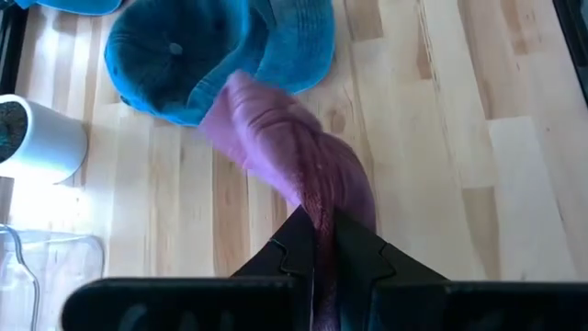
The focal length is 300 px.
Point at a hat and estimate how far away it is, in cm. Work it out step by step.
Pixel: (182, 41)
Edge pixels: (107, 62), (330, 62)
Size in the image = 330 - 107 = 223 px
Physical size ≈ 24.9 cm
Depth = focal length · physical size / size in the image = 300 · 24.9 / 223 = 33.5 cm
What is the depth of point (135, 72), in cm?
32.4
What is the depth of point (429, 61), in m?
0.338
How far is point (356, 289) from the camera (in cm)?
6.8
